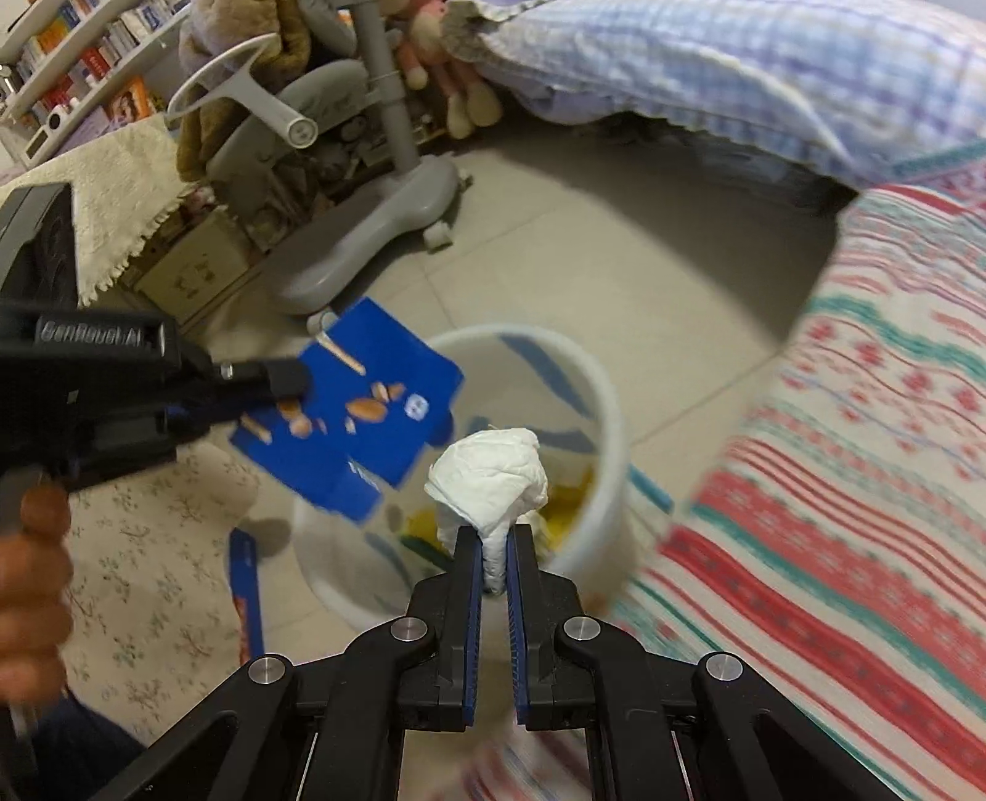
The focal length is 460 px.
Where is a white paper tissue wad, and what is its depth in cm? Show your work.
Location: (487, 479)
Endpoints: (429, 471), (520, 516)
Size in pixels = √((520 - 429)² + (516 - 471)²) = 102 px
Real size ≈ 2.5 cm
Depth = focal length · real size / size in pixels = 460 · 2.5 / 102 = 11.3 cm
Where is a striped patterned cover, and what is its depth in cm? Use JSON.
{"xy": [826, 554], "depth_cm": 12.0}
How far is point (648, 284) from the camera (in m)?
0.681
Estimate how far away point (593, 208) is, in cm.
85.8
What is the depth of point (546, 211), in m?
0.908
